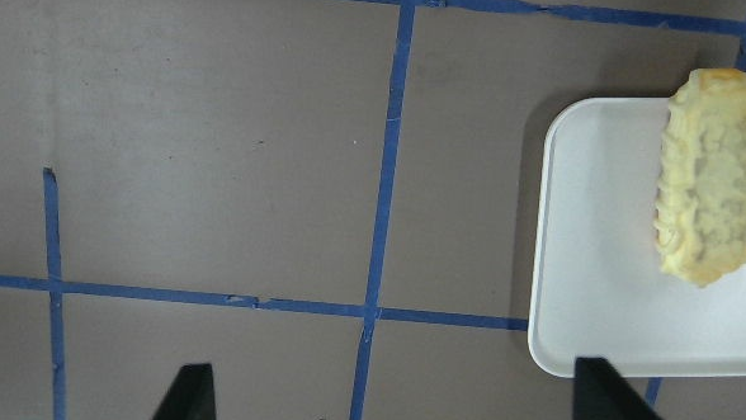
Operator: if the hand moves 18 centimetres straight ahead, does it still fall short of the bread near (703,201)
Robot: Yes.
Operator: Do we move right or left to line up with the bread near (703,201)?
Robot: right
